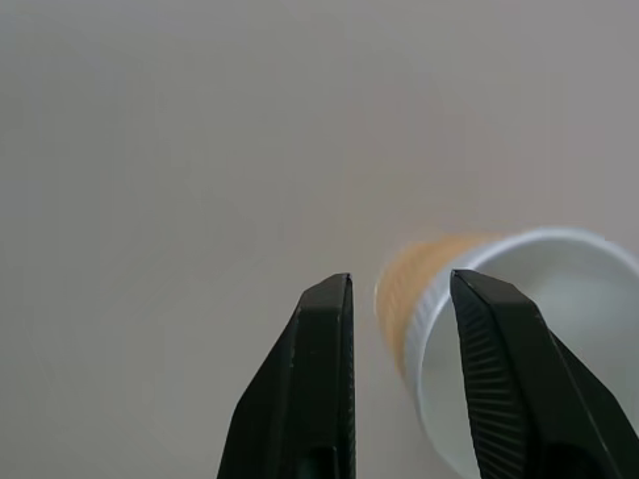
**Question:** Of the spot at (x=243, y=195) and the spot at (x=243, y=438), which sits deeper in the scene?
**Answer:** The spot at (x=243, y=195).

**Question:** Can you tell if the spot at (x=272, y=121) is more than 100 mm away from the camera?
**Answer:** Yes.

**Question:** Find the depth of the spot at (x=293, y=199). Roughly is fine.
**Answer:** 216 mm.

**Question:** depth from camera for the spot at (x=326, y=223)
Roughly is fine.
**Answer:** 219 mm.

